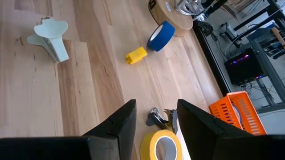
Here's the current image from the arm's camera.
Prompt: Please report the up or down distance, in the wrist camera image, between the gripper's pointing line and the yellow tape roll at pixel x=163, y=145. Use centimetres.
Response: 12.8 centimeters down

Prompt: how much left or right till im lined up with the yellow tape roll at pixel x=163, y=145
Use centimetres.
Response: 1.8 centimeters to the right

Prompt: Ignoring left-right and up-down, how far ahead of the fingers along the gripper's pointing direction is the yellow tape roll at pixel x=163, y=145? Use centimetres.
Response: 8.9 centimeters

